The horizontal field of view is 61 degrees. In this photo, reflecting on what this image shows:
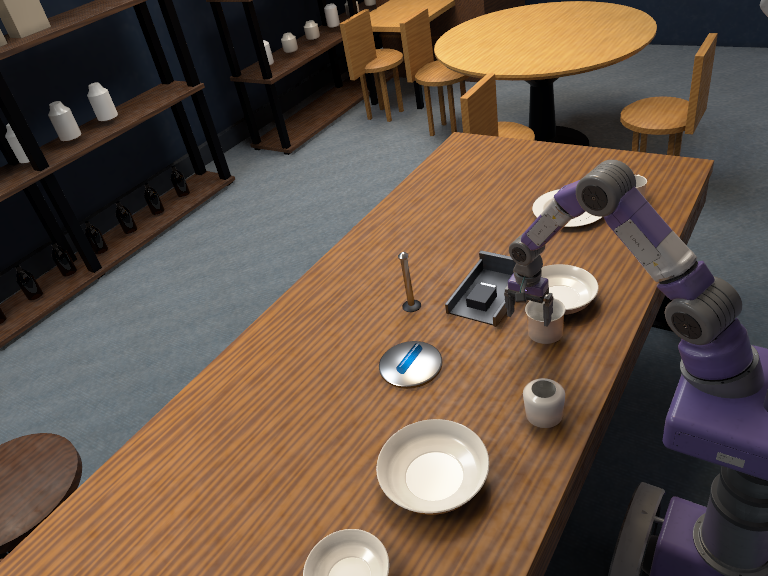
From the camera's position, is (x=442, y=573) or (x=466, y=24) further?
(x=466, y=24)

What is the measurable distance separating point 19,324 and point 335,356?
8.167ft

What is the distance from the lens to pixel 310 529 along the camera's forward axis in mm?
1470

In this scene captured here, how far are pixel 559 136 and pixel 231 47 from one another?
7.754ft

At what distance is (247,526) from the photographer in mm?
1502

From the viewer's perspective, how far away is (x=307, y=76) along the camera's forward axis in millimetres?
5789

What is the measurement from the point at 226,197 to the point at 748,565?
374.7cm

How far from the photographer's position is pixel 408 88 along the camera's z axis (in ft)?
18.250

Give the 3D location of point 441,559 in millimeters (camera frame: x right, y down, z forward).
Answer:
(121, 571, 1364)

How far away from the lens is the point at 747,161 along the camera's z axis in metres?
3.796

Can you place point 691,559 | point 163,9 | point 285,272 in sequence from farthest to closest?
1. point 163,9
2. point 285,272
3. point 691,559

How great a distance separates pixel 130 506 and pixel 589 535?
144.1 cm

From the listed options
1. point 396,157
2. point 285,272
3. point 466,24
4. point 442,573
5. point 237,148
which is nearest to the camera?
point 442,573

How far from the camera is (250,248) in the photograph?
3908mm

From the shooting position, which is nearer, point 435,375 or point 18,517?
point 435,375

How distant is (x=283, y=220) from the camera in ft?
13.489

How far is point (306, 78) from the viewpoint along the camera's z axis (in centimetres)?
575.9

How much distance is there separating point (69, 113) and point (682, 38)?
4.660 m

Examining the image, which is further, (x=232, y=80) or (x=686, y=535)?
(x=232, y=80)

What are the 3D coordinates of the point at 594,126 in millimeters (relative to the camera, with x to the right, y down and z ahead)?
(1446, -1110, 4455)

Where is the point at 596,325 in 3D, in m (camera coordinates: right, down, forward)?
(0.604, 0.107, 1.843)

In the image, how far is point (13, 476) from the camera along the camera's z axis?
2058 millimetres

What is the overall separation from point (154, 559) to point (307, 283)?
1019mm
